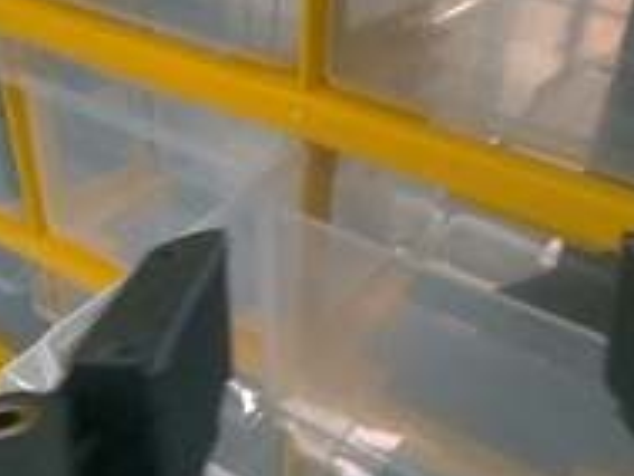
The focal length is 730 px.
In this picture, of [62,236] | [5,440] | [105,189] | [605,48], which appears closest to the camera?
[5,440]

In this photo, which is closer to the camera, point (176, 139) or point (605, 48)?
point (605, 48)

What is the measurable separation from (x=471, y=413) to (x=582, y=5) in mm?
109

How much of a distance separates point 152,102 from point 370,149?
0.077 meters

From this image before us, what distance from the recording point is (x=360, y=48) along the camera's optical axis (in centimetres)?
17.5

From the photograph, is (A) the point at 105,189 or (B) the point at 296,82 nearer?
(B) the point at 296,82

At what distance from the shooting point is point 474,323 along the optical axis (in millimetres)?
182

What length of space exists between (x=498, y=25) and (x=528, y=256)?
0.188ft

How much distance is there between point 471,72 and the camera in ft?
0.539

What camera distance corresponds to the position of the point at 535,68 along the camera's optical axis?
156mm

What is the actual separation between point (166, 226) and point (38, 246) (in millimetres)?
67

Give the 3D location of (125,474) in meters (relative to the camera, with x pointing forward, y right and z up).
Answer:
(0.075, -0.019, -0.024)

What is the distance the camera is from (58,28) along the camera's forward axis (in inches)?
8.71

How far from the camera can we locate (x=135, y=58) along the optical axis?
20.8 cm

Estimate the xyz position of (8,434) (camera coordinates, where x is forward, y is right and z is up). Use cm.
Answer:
(6.7, -2.8, -1.8)

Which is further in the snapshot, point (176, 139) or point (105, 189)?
point (105, 189)

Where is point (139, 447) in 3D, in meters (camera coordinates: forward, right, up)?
(0.074, -0.018, -0.021)

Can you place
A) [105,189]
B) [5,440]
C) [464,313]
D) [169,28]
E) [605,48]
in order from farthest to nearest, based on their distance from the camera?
[105,189] > [169,28] > [464,313] > [605,48] > [5,440]

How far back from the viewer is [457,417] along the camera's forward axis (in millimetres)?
200

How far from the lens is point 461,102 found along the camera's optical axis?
0.168m

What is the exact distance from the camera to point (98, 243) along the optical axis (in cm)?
27.5

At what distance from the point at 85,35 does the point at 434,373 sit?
0.139 m
